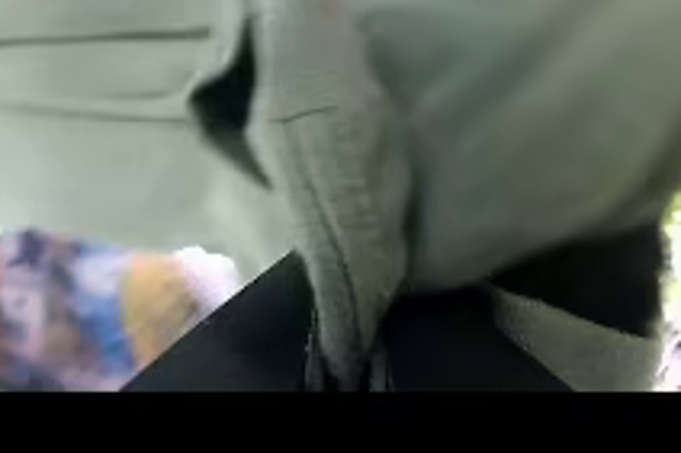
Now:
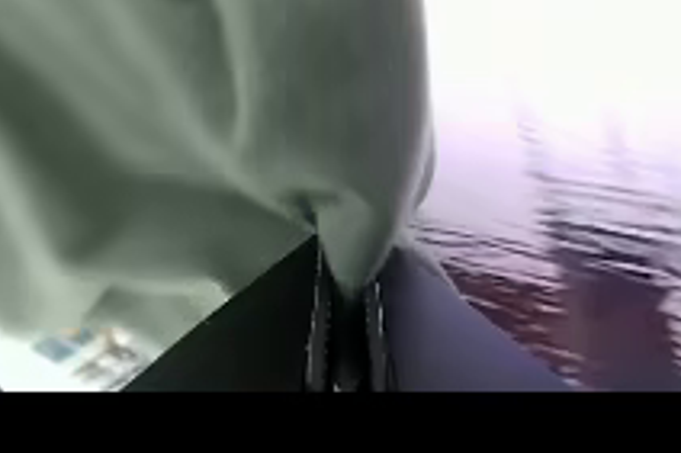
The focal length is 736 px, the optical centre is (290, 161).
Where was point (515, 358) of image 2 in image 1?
on the gripper
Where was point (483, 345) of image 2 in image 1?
on the gripper
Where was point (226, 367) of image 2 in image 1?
on the gripper
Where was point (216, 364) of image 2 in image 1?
on the gripper
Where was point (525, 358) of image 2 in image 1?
on the gripper
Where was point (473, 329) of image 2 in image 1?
on the gripper
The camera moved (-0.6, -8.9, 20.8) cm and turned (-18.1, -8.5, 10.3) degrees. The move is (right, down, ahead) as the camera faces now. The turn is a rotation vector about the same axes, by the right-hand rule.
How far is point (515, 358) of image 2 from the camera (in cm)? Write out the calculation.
Same point in image 1: it moves with the camera, so can't triangulate
Depth: about 11.1 cm
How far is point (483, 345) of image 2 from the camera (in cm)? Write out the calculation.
Same point in image 1: it moves with the camera, so can't triangulate
Depth: about 11.6 cm
